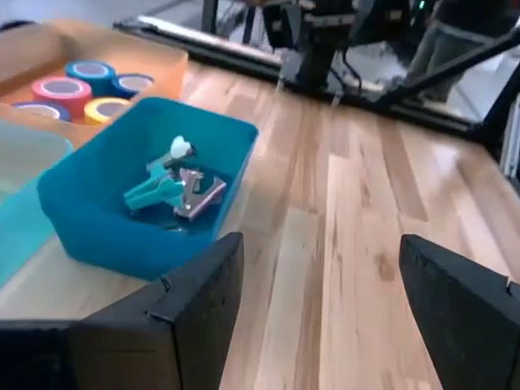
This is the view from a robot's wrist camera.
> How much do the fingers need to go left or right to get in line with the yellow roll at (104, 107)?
Left by 23.1 cm
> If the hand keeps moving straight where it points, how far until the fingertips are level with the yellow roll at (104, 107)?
32.9 cm
